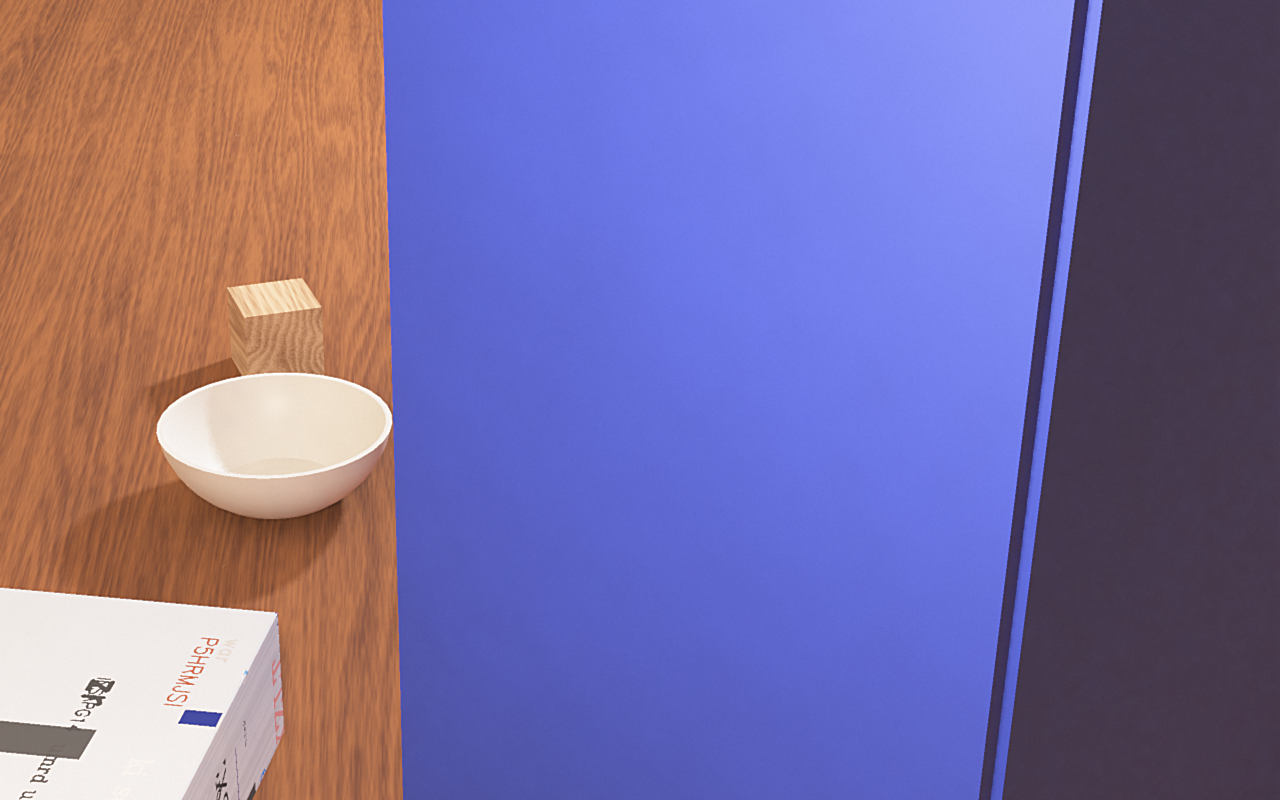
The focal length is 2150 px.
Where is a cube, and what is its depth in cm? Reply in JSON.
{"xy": [276, 328], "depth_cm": 123.8}
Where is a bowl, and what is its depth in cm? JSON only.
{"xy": [275, 442], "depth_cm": 116.6}
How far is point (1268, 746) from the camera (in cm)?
86.3
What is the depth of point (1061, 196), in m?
0.54
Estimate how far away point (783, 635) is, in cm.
64.4
